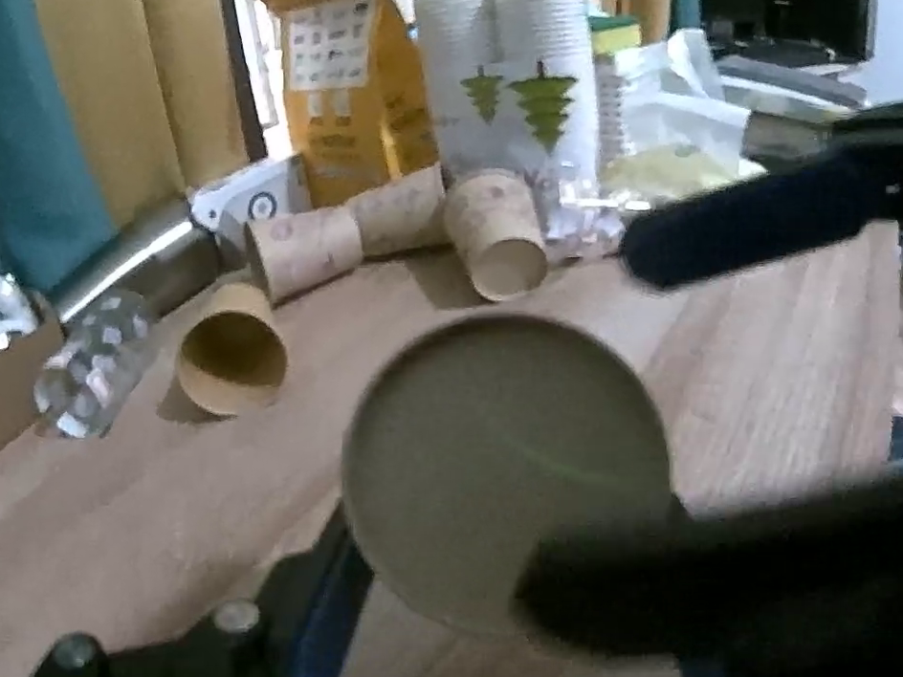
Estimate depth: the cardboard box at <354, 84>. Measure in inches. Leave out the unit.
17.9
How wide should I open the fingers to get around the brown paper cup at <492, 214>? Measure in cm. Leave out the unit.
5.9
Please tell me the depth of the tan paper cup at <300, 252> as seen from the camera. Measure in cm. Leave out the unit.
42.0
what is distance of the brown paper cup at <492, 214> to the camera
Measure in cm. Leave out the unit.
39.1
